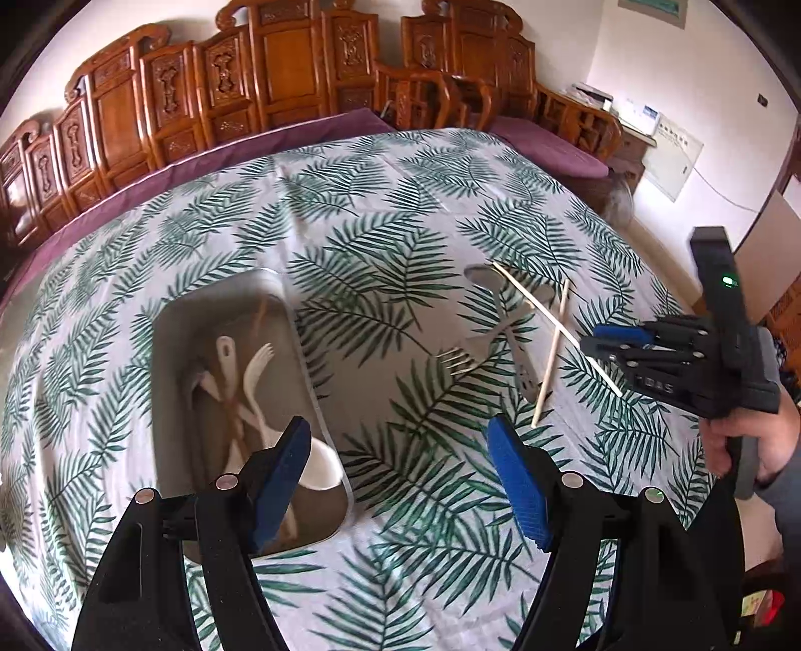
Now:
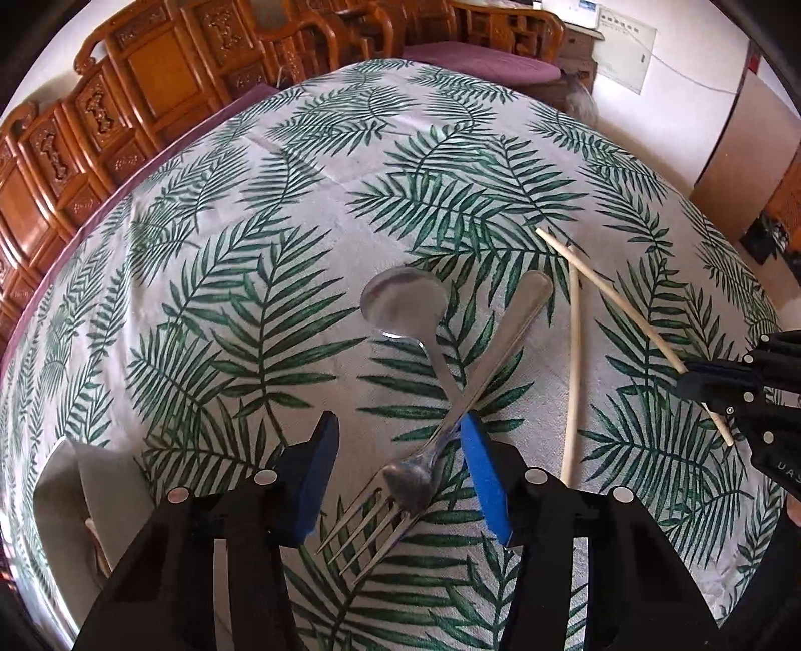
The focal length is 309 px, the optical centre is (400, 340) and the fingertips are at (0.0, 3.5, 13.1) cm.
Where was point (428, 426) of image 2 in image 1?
[488, 329]
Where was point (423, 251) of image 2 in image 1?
[494, 261]
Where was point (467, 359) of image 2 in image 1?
[509, 309]
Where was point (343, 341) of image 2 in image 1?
[452, 286]
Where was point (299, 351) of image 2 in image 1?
[428, 283]
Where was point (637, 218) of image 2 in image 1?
[613, 279]
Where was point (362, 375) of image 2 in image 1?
[460, 301]
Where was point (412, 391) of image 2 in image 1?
[483, 314]
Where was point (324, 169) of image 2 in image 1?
[442, 202]
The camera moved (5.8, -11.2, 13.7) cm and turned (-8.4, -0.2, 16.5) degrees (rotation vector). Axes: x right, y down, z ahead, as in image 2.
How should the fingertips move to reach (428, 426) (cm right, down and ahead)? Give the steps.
Match in image 1: (488, 329)
Lens distortion: small
Corrected for the turn = (488, 329) rotated by (8.4, 0.2, -16.5) degrees = (478, 258)
Parallax in y = 258 - 426 = -168 px
Pixels from centre = 258 - 340 = -82 px
Depth = (focal length * move down - pixels from centre * move ahead) / parallax = (309 * (-11.2) - (-82) * 13.7) / (-168) = (-3460.8 - (-1123.4)) / (-168) = -2337.4 / (-168) = 13.9 cm
Right of the camera = (x - centre x) * depth / focal length = (428 - 400) * 13.9 / 309 = 1.3 cm
Down from the camera = (y - centre y) * depth / focal length = (426 - 340) * 13.9 / 309 = 3.9 cm
Offset = (right, down, depth) - fingertips = (1.3, 3.9, 13.9) - (0.0, 3.5, 13.1) = (1.3, 0.4, 0.8) cm
Is that point where the fingertips would close? maybe
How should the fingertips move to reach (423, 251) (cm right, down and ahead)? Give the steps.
Match in image 1: (494, 261)
Lens distortion: too large to triangulate
Depth by eye: about 17.4 cm
Right of the camera: about 1.4 cm
Down from the camera: about -5.2 cm
Offset = (right, down, depth) - fingertips = (1.4, -5.2, 17.4) - (0.0, 3.5, 13.1) = (1.4, -8.7, 4.3) cm
Is that point where the fingertips would close? no
